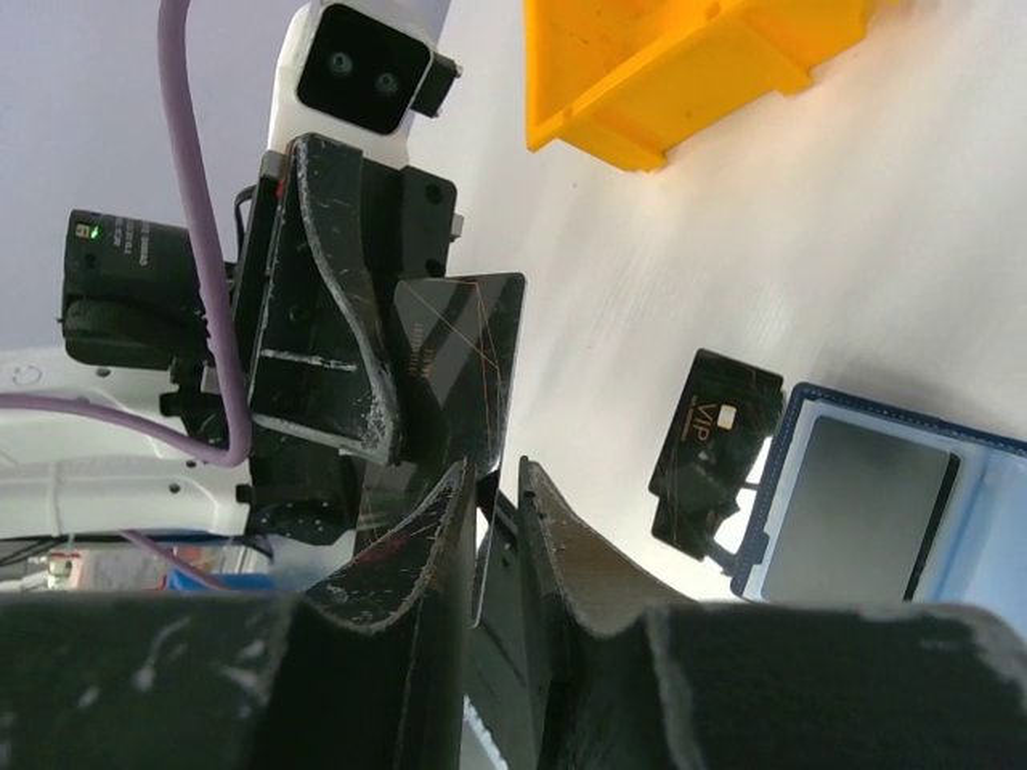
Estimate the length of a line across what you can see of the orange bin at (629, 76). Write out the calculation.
Real span ≈ 14.8 cm
Edge pixels: (528, 85), (809, 85)
Span in pixels = 809 - 528 = 281 px
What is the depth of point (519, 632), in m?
0.42
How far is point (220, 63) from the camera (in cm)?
60.3
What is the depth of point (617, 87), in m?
0.30
